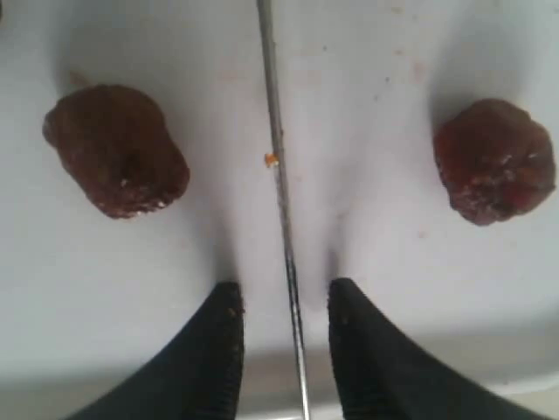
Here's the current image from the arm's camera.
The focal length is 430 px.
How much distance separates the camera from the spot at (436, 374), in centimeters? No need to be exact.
Approx. 7 cm
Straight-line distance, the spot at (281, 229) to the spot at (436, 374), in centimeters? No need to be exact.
Approx. 5 cm
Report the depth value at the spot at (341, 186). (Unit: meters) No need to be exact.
Approx. 0.11 m
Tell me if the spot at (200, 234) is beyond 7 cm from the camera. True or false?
True
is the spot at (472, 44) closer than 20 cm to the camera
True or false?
True
